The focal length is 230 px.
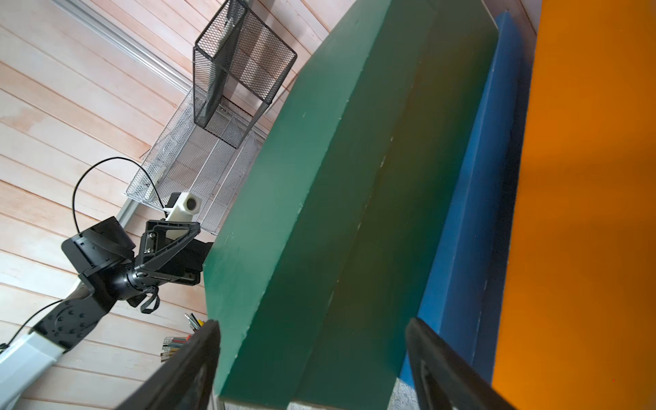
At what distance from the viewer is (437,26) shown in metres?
0.180

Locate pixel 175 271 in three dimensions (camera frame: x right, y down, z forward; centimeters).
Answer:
(-20.3, 9.4, 33.4)

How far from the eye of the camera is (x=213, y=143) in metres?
0.712

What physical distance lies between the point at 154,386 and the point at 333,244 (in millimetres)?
94

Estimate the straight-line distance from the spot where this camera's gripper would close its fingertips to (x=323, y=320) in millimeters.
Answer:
40

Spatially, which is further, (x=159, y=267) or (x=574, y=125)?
(x=159, y=267)

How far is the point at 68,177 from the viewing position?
2.001 feet

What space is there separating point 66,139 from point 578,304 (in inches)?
37.64

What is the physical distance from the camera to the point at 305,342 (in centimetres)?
12.7

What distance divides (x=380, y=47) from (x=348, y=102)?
0.046 metres

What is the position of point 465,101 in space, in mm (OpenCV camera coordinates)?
(130, -82, 198)

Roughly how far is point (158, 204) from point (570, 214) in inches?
28.39

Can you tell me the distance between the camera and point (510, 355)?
0.407 ft

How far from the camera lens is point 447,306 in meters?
0.161

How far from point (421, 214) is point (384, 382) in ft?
0.369

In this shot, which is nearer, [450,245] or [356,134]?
[356,134]

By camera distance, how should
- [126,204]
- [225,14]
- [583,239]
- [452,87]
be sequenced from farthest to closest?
[126,204] > [225,14] > [452,87] > [583,239]

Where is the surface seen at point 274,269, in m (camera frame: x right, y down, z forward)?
(-0.022, 0.032, 0.119)

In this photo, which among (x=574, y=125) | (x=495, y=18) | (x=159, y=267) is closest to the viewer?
(x=574, y=125)

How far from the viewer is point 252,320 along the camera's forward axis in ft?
0.373

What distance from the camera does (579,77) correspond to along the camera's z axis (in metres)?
0.154

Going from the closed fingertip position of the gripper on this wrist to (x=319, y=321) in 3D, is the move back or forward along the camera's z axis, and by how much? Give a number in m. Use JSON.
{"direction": "forward", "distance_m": 0.036}

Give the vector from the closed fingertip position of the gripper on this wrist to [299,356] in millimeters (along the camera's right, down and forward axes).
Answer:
(-10, 28, 30)

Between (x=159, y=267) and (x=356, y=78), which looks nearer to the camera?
(x=356, y=78)

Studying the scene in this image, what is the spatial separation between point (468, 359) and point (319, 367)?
0.113 meters

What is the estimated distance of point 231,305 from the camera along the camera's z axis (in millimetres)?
148

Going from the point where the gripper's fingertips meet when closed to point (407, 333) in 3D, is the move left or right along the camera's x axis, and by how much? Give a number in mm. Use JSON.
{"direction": "right", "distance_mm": 38}
